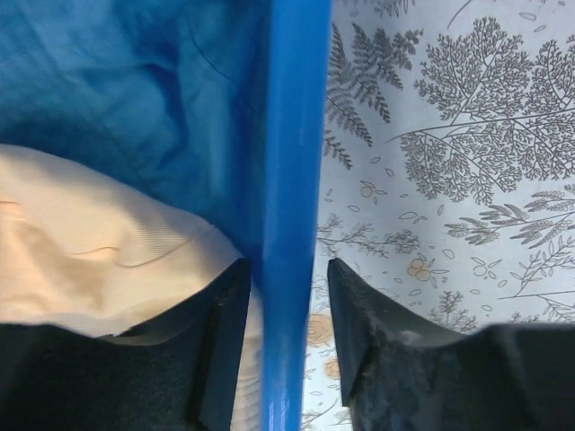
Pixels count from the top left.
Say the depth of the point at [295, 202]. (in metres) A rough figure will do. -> 0.14
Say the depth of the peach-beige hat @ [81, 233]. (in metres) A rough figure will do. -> 0.17
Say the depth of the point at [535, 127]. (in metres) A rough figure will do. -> 0.21
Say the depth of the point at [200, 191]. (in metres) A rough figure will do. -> 0.20
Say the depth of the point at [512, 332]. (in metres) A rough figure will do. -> 0.03
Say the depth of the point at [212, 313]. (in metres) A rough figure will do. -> 0.09
